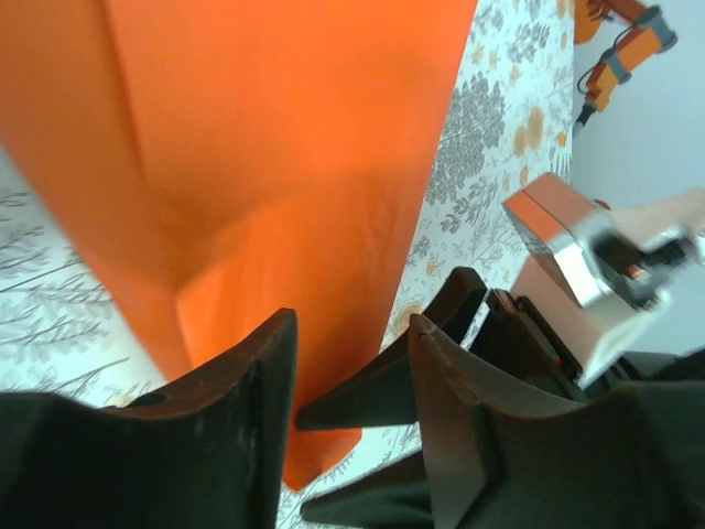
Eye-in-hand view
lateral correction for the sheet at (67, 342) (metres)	0.112 to the left
